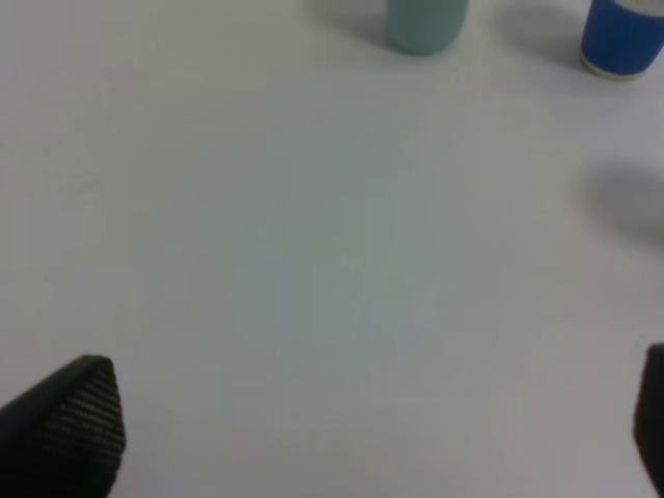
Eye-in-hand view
closer to camera: the surface at (489, 310) or the teal cup?
surface at (489, 310)
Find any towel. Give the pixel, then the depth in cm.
not visible
So how far away from us is the surface at (309, 45) in this picture (cm)? Number only.
48.4
Where in the image can you see a blue cup?
(625, 39)
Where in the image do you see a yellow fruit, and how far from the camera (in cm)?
no yellow fruit in this image
